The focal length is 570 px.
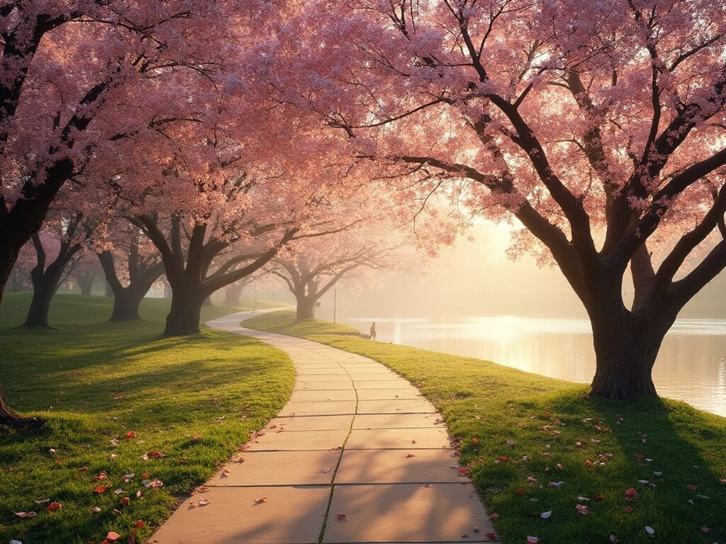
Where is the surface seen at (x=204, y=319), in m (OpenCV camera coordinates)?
(-12.49, 3.72, 44.69)

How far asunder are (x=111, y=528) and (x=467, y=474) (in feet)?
11.3

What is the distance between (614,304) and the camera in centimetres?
982

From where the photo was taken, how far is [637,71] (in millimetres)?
9133

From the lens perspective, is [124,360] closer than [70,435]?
No

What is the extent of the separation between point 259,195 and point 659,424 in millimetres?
20488

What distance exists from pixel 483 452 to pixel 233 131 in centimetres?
740

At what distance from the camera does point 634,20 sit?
8258 millimetres

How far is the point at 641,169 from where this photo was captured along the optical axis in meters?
9.14

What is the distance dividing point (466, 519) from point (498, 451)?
2.12 meters

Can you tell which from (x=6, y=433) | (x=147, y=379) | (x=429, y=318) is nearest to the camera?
(x=6, y=433)

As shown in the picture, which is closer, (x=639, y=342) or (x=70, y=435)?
(x=70, y=435)

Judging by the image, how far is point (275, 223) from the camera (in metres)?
22.9

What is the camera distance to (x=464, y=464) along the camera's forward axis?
20.8 ft

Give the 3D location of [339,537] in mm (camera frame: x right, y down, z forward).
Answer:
(-184, 2059, 4395)

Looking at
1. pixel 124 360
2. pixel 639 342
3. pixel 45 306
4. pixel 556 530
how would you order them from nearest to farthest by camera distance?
pixel 556 530 → pixel 639 342 → pixel 124 360 → pixel 45 306

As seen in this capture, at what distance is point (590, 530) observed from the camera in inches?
179

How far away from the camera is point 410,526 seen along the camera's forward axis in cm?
462

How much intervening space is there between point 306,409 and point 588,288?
5331 millimetres

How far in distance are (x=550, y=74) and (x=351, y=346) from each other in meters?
13.5

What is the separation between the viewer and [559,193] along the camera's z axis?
956 cm

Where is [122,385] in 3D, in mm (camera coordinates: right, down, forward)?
(-5113, 2417, 12039)

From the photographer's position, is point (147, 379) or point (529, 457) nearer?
point (529, 457)
